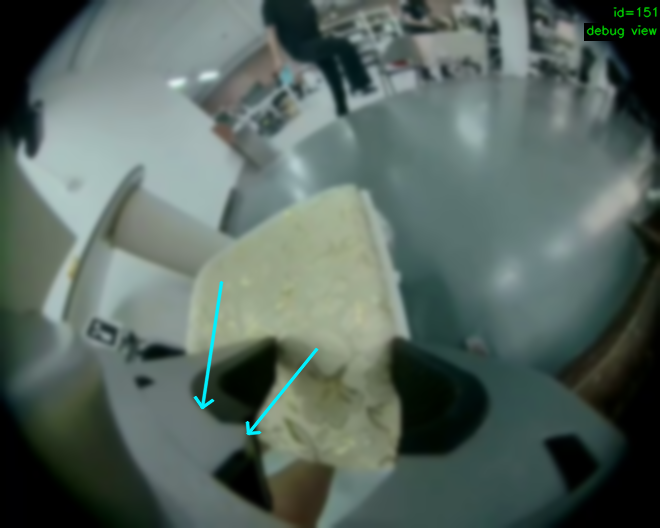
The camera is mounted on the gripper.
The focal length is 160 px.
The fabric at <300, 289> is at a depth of 11.3 cm.
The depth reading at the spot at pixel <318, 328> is 9.9 cm.
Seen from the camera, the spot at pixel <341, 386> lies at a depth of 8.0 cm.
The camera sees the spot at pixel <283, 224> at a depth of 12.9 cm.
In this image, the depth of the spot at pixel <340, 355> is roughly 8.5 cm.
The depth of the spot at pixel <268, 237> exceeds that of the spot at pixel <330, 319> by 3.4 cm.
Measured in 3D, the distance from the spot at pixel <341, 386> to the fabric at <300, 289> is 7.0 cm.
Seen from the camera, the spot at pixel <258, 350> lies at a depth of 6.7 cm.
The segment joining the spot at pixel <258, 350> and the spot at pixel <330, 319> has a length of 4.6 cm.
